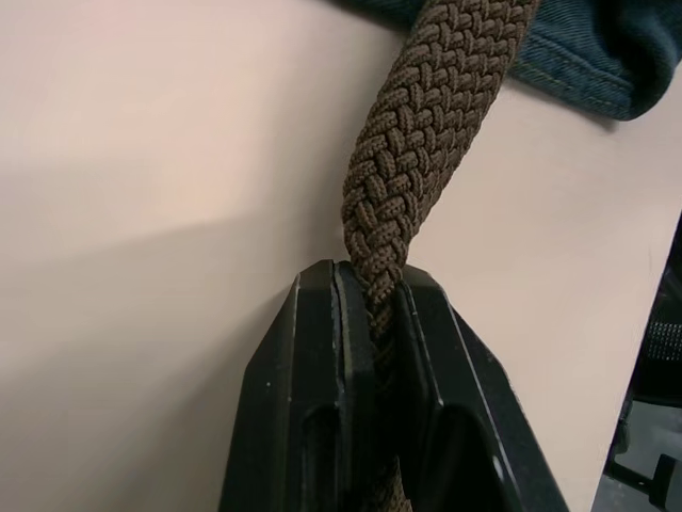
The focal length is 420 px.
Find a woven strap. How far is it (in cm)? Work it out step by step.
Pixel: (439, 91)
Opposite edges: (353, 154), (442, 189)
Apparent size = sqrt((442 - 353)^2 + (189 - 154)^2) = 96 px
Real size: about 2.0 cm
Distance from the camera = focal length * real size / apparent size = 420 * 2.0 / 96 = 8.8 cm
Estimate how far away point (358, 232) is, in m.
0.08
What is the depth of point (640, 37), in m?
0.15
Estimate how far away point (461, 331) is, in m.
0.07
